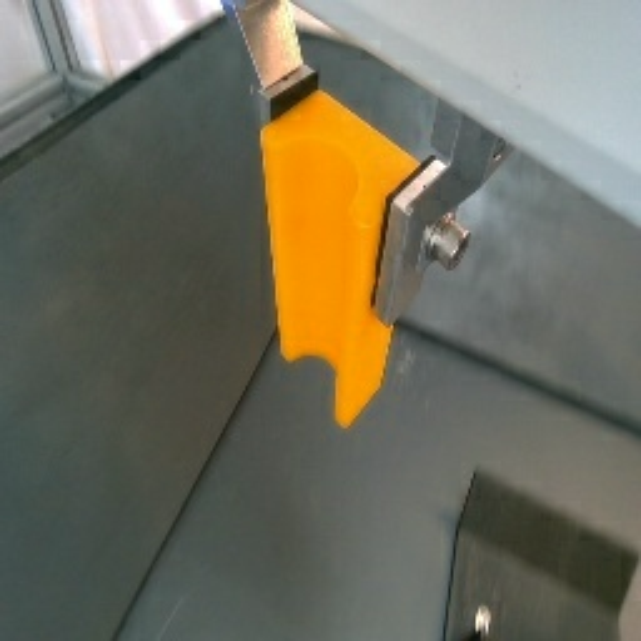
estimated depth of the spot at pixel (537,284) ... 15.5 in
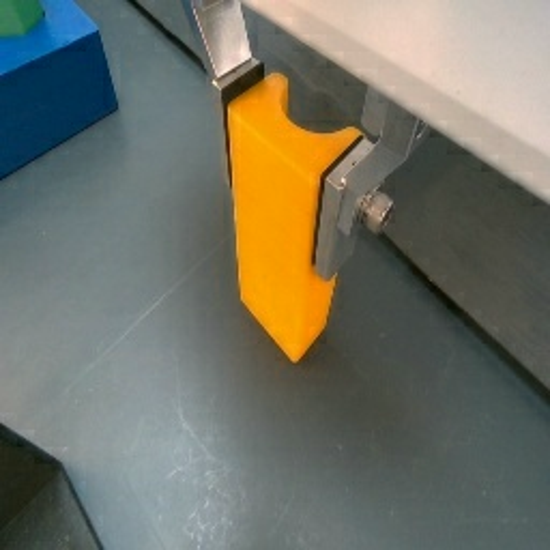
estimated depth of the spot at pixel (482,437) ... 7.1 in
